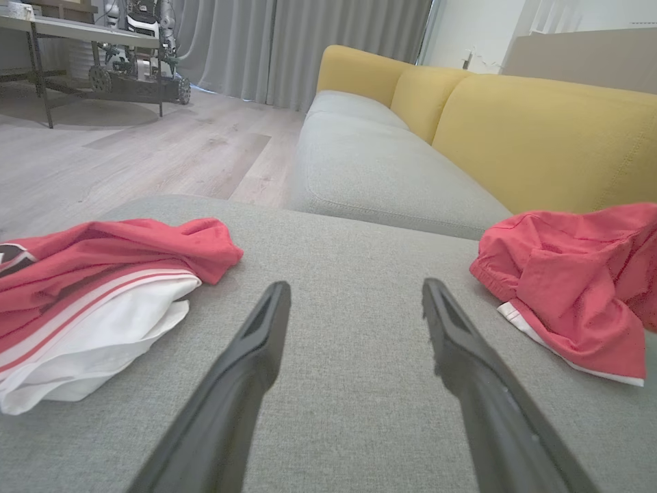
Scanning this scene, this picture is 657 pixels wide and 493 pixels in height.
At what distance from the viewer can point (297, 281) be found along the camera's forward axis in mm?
338

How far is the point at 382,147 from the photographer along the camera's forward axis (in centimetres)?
100.8

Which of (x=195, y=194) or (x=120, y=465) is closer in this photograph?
(x=120, y=465)

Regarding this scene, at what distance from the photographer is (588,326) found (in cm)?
28.4

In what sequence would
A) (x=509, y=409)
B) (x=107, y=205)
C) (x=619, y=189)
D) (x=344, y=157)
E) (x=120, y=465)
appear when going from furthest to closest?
(x=107, y=205), (x=344, y=157), (x=619, y=189), (x=120, y=465), (x=509, y=409)

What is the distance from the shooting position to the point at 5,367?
0.201 metres

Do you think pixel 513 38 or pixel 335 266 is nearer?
pixel 335 266

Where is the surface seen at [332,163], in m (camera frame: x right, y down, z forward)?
(0.010, -0.203, 0.813)

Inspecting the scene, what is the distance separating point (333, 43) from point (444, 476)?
365.2 centimetres

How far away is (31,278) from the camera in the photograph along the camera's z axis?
0.210 meters

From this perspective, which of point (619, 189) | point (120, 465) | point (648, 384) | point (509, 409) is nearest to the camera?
point (509, 409)

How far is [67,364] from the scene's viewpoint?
0.202 meters

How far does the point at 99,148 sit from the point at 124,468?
172.5 cm

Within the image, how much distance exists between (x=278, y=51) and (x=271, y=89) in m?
0.354

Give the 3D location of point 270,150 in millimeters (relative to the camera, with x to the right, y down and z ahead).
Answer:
(-346, -576, 2013)

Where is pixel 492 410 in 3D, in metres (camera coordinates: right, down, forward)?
(0.031, 0.031, 0.062)

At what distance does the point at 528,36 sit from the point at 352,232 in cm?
163.7

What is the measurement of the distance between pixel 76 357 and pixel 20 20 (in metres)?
2.001

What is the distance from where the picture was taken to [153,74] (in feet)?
7.890

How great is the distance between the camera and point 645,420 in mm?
259

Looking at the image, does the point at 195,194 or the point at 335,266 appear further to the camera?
the point at 195,194

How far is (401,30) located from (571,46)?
7.891ft

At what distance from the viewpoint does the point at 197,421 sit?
6.3 centimetres
